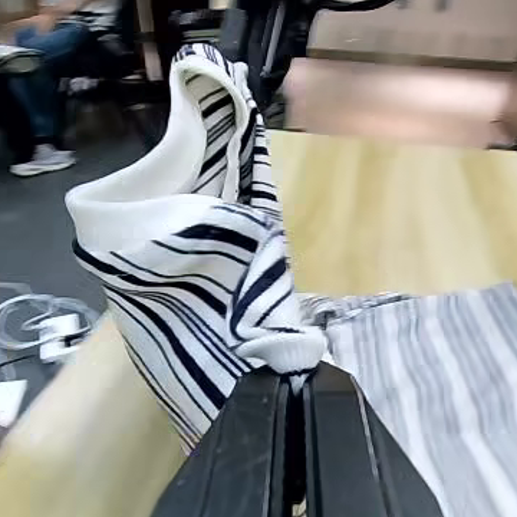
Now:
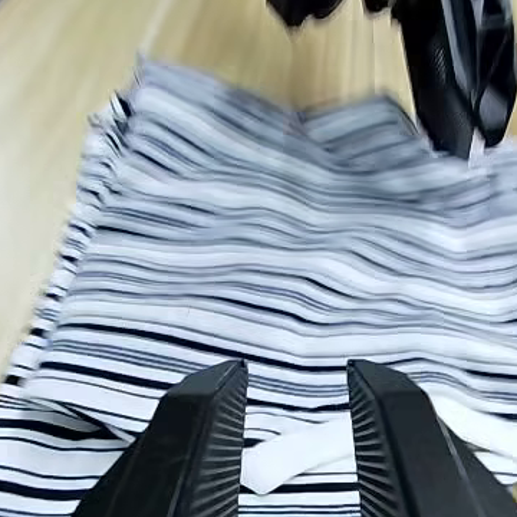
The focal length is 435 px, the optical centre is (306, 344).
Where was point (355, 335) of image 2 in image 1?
hidden
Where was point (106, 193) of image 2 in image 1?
hidden
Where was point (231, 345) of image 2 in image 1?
hidden
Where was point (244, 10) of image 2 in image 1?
[306, 242]
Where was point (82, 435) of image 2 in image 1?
out of view
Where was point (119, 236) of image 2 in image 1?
hidden
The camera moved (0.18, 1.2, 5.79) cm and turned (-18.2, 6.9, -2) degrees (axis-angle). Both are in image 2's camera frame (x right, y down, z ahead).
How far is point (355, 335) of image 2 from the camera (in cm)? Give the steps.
Same point in image 1: hidden, so can't triangulate
Estimated depth ≈ 18.9 cm
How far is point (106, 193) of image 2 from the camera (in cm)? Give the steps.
Same point in image 1: hidden, so can't triangulate
Estimated depth ≈ 20.7 cm
